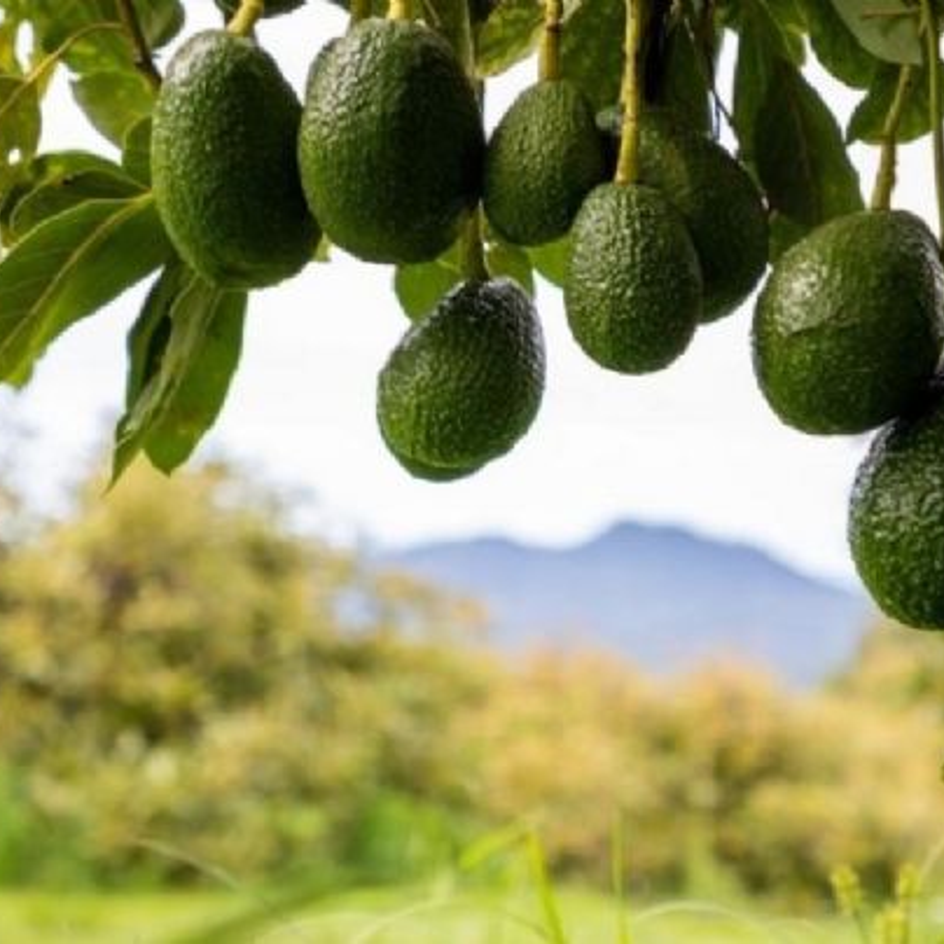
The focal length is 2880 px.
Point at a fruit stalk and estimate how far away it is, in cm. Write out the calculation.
Pixel: (891, 143)
Endpoints: (879, 209), (905, 66)
Size in pixels = sqrt((905 - 879)**2 + (209 - 66)**2) = 145 px
Physical size ~ 5.4 cm
Depth = focal length * physical size / size in pixels = 2880 * 5.4 / 145 = 107.3 cm
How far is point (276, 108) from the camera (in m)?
1.07
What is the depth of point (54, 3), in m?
1.29
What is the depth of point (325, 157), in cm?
102.0
